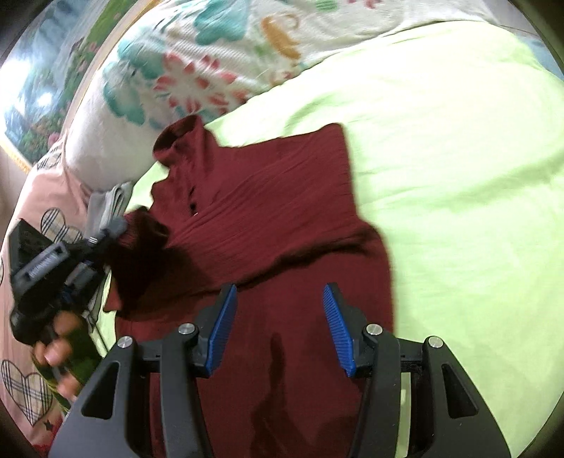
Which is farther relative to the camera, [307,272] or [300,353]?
[307,272]

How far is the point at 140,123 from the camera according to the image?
448 mm

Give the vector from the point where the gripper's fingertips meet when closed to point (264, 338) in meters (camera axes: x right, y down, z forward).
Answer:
(-0.013, 0.051, 0.033)

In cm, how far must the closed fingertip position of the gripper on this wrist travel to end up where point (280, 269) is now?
6.1

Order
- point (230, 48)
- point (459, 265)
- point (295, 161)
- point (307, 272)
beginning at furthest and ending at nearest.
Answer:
point (230, 48) > point (295, 161) > point (307, 272) > point (459, 265)

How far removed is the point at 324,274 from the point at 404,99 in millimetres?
242

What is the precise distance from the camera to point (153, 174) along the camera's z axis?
52.9 centimetres

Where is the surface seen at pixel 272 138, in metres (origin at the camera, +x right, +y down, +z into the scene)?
(-0.010, -0.151, 0.326)

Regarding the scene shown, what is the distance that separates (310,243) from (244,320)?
0.09 metres

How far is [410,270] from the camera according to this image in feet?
0.43

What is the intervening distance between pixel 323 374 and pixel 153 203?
42.9cm

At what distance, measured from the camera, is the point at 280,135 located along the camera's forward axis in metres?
0.32

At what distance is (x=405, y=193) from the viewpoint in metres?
0.16

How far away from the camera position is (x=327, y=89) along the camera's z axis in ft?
0.94

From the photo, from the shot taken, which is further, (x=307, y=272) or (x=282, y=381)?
(x=307, y=272)

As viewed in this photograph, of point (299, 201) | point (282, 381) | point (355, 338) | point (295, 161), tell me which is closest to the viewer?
point (355, 338)

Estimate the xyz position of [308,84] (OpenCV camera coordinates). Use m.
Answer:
(0.055, -0.273, 0.330)

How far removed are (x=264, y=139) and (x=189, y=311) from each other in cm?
28.2

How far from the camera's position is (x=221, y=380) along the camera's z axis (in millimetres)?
156

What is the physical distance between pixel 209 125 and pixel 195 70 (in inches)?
5.87

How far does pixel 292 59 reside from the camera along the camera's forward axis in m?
0.36

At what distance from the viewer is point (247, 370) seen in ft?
0.50

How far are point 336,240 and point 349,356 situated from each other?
0.10 metres

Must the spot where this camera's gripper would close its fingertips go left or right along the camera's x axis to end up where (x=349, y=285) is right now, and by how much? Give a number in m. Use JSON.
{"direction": "right", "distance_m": 0.048}

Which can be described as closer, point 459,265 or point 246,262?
point 459,265

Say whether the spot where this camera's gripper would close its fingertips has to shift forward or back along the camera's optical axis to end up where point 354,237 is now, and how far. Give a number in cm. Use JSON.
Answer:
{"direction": "forward", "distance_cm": 2.4}

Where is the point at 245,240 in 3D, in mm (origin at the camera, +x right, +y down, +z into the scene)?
(-36, 9, 234)
